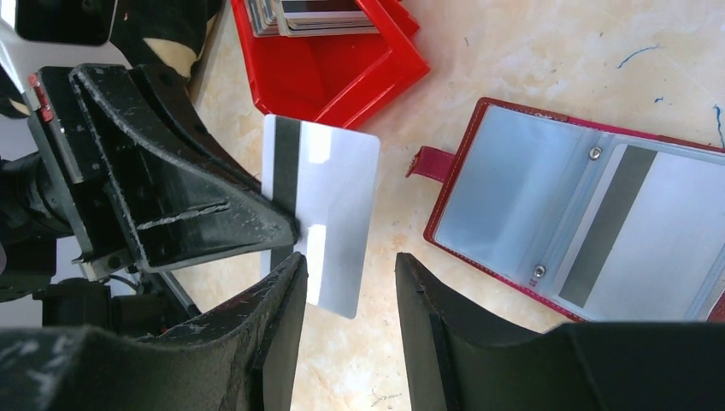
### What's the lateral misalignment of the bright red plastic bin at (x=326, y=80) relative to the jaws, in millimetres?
left by 30mm

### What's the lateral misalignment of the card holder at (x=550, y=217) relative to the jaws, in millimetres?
right by 109mm

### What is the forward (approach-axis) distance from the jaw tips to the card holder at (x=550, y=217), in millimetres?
48mm

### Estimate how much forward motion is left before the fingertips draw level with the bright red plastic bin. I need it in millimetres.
237mm

